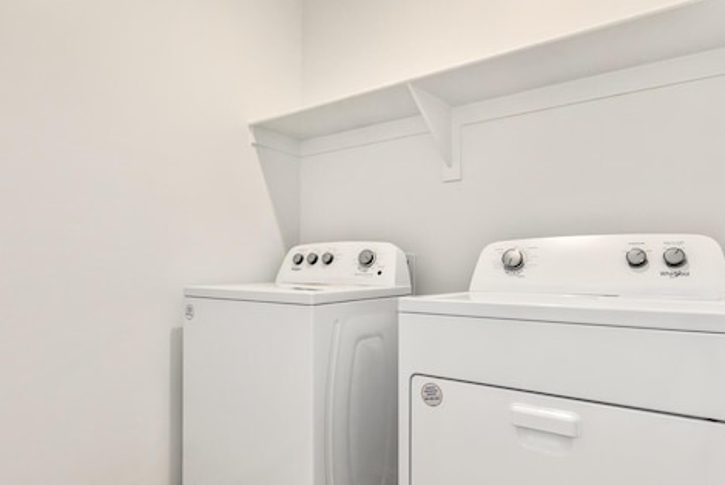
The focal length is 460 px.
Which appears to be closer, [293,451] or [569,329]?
[569,329]

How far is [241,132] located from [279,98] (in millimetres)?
335

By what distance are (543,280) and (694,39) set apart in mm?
761

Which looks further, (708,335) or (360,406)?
(360,406)

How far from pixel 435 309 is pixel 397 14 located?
147cm

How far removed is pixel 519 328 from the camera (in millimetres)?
1016

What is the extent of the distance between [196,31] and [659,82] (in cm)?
162

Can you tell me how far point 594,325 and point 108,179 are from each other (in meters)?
1.45

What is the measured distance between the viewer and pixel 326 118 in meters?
1.95

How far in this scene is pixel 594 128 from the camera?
1546 millimetres

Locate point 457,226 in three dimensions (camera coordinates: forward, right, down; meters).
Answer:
(1.80, 0.36, -0.06)

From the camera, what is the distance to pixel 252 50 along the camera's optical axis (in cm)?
204

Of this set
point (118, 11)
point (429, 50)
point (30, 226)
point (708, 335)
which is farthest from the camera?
point (429, 50)

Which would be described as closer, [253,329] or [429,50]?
[253,329]

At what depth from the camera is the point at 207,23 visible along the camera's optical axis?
1.84m

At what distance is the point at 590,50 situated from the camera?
1.39 m

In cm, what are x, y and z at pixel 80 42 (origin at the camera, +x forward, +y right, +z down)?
(141, -90, -63)

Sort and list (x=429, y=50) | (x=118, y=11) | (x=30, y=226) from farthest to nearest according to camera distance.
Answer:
(x=429, y=50) > (x=118, y=11) > (x=30, y=226)

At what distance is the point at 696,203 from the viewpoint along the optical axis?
1.39 m

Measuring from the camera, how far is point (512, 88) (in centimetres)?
165

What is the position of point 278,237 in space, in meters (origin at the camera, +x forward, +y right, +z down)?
(2.13, -0.40, -0.02)

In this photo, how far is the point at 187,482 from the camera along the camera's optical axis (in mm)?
1555

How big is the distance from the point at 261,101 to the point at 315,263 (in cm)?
80
